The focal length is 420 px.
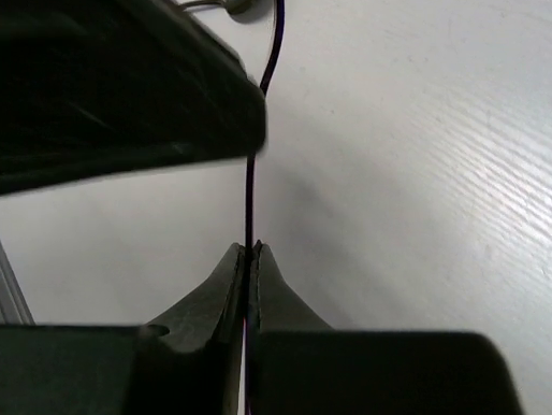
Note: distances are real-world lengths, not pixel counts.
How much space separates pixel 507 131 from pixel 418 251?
71 millimetres

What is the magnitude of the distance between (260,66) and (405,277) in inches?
6.81

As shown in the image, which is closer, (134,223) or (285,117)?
(285,117)

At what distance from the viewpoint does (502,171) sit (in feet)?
0.65

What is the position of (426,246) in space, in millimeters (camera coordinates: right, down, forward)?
(75, 20, 210)

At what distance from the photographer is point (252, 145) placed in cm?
8.2

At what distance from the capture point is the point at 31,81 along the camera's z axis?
2.62 inches

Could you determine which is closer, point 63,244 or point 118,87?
point 118,87

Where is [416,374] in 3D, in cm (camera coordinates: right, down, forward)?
(1.1, 1.3, 3.2)

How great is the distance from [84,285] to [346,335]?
355mm

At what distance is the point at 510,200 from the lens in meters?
0.20

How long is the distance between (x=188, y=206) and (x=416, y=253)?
161mm

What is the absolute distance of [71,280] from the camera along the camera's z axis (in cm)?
35.4

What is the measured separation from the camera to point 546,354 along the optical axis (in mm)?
176

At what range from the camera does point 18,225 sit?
42.1cm

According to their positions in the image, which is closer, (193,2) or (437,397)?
(437,397)

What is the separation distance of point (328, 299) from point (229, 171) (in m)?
0.11

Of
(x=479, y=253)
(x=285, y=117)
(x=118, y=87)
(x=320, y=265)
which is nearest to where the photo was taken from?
(x=118, y=87)

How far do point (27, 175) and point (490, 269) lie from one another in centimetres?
19.0

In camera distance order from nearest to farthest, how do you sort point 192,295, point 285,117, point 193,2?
point 192,295 < point 285,117 < point 193,2

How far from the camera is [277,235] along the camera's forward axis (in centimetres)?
25.6

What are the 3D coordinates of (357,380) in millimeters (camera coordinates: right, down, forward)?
(6, 13, 32)

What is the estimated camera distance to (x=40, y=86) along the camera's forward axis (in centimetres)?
6.7
